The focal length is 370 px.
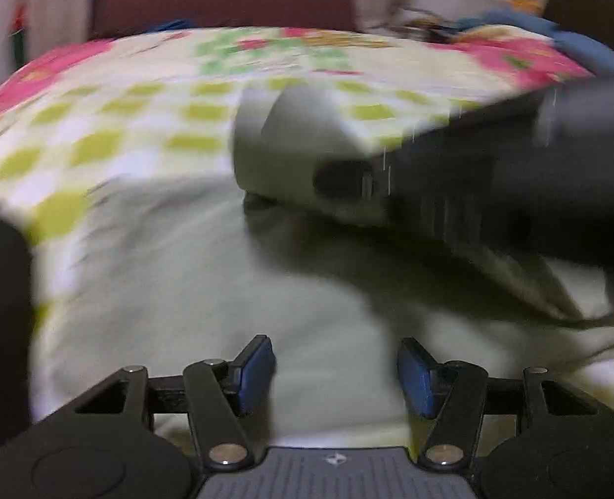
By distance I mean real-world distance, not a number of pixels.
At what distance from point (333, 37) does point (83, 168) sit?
91.4 cm

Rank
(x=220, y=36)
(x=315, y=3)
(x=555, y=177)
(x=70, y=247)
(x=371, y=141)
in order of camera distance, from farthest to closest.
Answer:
(x=315, y=3) > (x=220, y=36) > (x=371, y=141) > (x=70, y=247) > (x=555, y=177)

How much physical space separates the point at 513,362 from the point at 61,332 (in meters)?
0.249

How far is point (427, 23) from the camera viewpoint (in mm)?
1771

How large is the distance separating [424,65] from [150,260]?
81.7cm

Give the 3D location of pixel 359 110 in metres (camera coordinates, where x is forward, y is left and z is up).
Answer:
(0.479, -0.069, 0.191)

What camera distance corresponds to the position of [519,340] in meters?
0.163

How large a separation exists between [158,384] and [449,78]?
32.50 inches

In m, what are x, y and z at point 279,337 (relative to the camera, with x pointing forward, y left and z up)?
(0.178, 0.014, -0.043)

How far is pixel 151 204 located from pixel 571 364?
29.6cm

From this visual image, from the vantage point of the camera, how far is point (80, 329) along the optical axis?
181 mm

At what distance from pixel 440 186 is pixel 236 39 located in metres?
0.979

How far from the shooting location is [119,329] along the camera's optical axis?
0.595 ft

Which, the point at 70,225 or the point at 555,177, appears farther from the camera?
the point at 70,225

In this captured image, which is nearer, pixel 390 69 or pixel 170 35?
pixel 390 69

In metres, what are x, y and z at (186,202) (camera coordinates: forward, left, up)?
(0.249, 0.085, 0.033)

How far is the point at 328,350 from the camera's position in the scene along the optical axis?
0.172 m

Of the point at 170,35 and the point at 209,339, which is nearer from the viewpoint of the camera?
the point at 209,339

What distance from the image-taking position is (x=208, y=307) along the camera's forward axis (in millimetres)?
194

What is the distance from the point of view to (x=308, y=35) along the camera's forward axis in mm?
990

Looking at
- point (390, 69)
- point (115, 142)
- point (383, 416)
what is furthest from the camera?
point (390, 69)

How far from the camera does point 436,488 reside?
1.91 inches

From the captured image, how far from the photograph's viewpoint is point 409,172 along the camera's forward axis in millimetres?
135
